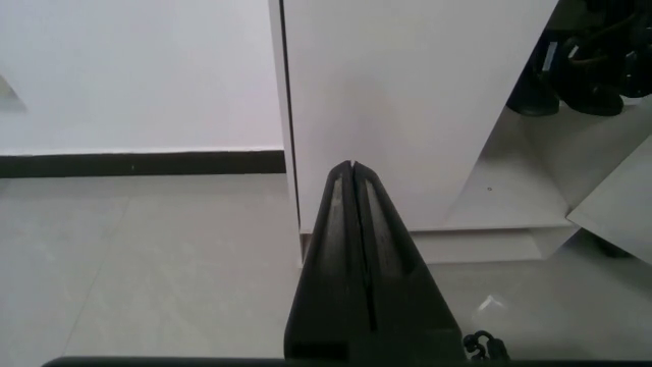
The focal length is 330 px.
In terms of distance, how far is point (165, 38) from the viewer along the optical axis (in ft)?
1.675

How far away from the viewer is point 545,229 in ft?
1.879

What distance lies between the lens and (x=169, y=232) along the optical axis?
2.058 feet

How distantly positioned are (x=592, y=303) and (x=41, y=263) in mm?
965

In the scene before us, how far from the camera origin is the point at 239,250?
1.997 ft

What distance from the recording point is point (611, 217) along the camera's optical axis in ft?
1.503

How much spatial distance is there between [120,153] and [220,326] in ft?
1.310

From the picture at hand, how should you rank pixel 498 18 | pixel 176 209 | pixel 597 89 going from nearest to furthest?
1. pixel 498 18
2. pixel 597 89
3. pixel 176 209

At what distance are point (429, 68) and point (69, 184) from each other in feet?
2.438

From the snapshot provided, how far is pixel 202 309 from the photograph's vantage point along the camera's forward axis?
54.6cm

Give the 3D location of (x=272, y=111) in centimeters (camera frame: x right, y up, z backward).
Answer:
(-9.3, 14.0, -61.1)

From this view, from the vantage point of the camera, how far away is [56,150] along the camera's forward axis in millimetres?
657

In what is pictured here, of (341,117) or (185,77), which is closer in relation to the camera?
(341,117)

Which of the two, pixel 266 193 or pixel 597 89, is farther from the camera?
pixel 266 193

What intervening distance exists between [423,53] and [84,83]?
56.2 centimetres

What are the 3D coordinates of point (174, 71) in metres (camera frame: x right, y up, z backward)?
(-0.246, 0.192, -0.550)

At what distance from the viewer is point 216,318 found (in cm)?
53.7

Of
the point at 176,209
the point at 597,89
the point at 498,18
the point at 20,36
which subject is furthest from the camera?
the point at 176,209

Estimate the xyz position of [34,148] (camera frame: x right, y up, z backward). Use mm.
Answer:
(-568, 77, -651)

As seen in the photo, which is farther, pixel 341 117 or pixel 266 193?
pixel 266 193

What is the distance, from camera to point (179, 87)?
0.570m

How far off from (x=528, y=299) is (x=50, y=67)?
0.884 m

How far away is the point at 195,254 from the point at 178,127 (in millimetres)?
240
